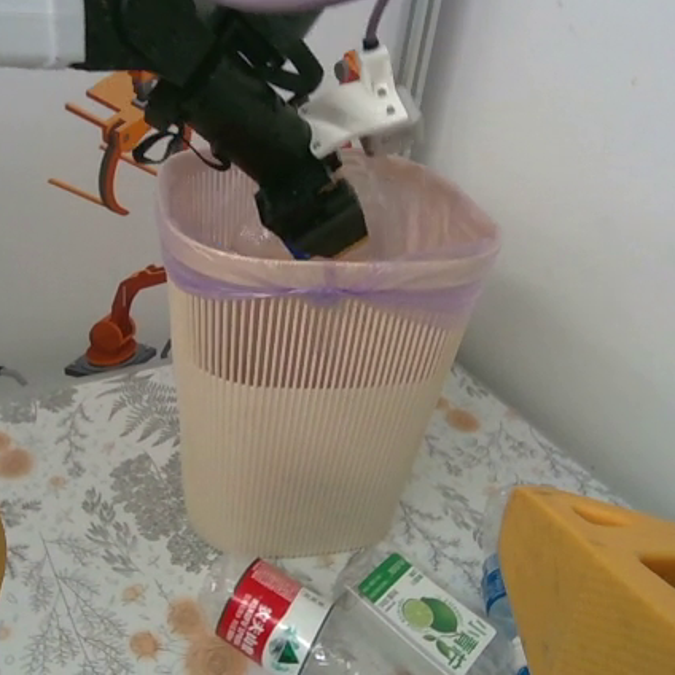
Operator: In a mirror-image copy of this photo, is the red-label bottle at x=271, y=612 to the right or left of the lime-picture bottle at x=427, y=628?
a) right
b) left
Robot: a
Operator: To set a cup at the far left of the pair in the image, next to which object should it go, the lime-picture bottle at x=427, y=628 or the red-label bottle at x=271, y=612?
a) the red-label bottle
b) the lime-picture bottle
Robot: a
